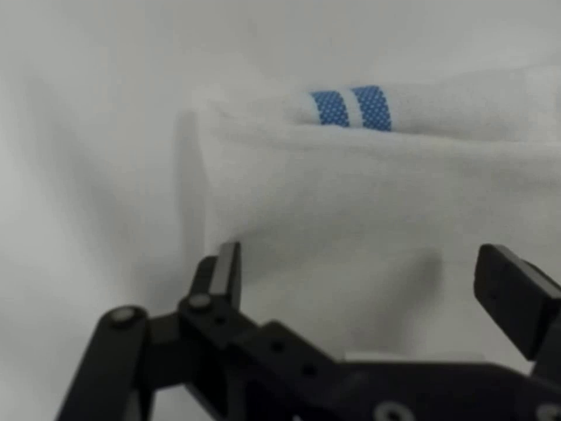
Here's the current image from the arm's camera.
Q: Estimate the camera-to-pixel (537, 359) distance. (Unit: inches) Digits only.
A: 3.5
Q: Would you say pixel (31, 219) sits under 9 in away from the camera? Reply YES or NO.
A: YES.
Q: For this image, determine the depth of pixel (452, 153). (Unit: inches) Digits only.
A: 6.5
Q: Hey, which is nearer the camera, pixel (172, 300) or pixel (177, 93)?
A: pixel (177, 93)
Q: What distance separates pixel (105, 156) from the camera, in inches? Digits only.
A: 6.6
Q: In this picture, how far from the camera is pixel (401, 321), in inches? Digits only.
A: 7.3
